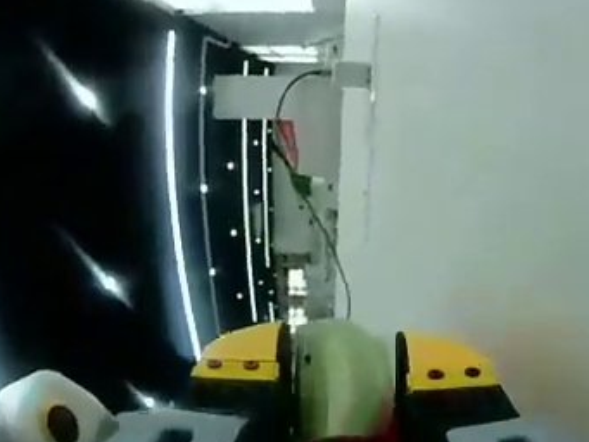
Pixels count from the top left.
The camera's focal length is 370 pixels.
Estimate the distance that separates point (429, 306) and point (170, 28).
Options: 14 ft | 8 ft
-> 14 ft
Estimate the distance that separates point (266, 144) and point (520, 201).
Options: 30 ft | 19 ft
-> 19 ft
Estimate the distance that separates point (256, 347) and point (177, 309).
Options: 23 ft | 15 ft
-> 15 ft
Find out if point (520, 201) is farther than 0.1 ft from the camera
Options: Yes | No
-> Yes
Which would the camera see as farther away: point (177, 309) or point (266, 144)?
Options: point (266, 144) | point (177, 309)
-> point (266, 144)
